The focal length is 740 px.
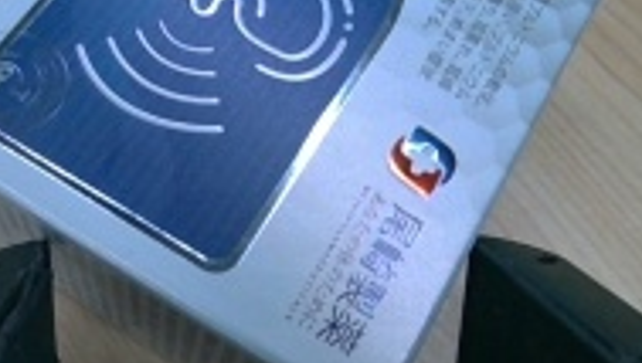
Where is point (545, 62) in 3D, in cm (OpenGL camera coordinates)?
(3.5, 1.9, -12.6)

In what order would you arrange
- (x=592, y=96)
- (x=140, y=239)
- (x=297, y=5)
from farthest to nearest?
(x=592, y=96), (x=297, y=5), (x=140, y=239)

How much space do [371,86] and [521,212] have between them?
4.7 cm

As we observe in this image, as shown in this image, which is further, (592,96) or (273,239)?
(592,96)

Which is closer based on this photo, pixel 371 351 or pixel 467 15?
pixel 371 351

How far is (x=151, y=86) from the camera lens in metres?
0.108

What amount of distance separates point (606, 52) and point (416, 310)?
0.093 metres

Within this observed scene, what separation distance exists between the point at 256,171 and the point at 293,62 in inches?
0.77

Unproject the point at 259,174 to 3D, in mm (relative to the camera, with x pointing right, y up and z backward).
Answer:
(-9, 1, -106)

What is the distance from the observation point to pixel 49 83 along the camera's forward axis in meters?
0.104

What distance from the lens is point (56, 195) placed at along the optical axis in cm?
9.7

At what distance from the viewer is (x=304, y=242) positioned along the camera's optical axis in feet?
0.337

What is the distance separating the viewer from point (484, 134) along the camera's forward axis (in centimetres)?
11.7

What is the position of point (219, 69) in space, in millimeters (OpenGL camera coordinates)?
(-16, 17, -112)

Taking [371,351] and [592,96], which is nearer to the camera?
[371,351]

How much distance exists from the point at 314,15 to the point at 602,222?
71 mm

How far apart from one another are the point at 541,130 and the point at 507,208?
2.0 centimetres

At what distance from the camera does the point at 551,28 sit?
129 mm

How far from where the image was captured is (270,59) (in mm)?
114

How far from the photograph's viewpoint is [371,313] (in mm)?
100

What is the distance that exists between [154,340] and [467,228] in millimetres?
52

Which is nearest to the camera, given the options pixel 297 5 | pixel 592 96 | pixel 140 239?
pixel 140 239

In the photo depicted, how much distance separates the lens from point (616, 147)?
158 millimetres
